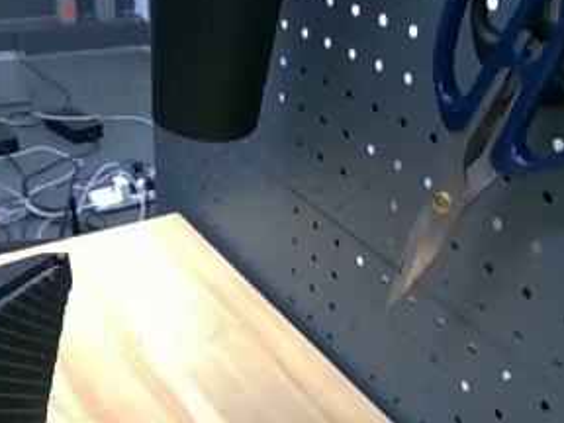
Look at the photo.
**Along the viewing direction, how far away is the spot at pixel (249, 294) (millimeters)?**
582

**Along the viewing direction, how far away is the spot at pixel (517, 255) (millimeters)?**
373

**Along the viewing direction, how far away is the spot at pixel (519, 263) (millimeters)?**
374

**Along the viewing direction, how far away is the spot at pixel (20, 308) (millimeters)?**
85

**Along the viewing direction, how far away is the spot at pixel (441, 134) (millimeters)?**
392

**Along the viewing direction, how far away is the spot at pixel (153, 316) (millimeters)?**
553

